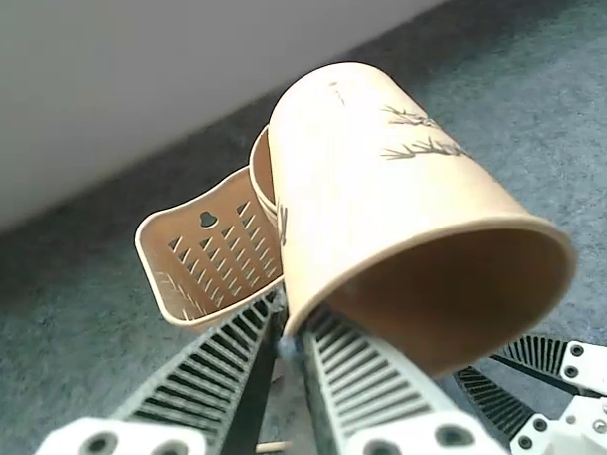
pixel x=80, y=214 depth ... 47 centimeters
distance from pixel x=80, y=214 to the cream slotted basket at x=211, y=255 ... 23 centimeters
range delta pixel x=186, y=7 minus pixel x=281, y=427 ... 7 centimeters
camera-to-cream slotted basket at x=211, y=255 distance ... 31 centimeters
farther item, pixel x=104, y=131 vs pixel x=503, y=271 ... Pixel x=104, y=131
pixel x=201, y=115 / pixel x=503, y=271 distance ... 42 centimeters
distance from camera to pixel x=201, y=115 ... 50 centimeters
